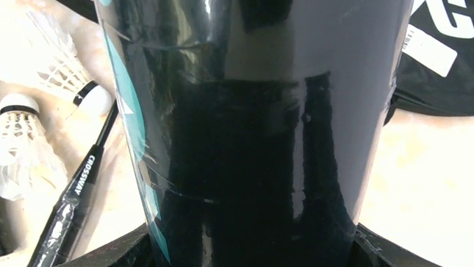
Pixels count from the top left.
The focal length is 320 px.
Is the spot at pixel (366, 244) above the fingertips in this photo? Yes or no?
No.

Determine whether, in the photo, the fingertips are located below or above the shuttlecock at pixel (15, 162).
Below.

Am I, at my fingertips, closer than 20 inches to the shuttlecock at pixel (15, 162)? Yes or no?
Yes.

